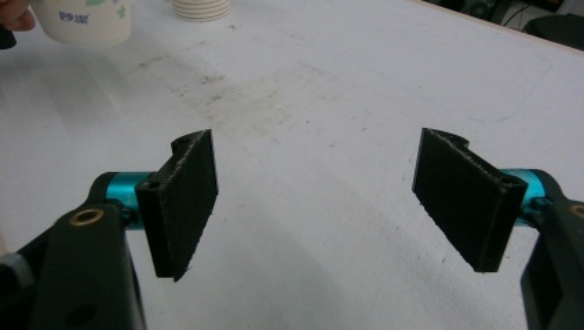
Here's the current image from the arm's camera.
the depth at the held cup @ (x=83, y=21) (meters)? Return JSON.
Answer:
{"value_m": 0.186}
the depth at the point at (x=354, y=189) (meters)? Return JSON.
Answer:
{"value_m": 0.194}
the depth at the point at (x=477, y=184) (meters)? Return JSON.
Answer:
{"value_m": 0.081}
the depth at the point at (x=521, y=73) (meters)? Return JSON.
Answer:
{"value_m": 0.295}
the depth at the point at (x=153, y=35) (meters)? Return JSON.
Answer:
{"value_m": 0.336}
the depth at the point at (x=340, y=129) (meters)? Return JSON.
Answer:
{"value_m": 0.233}
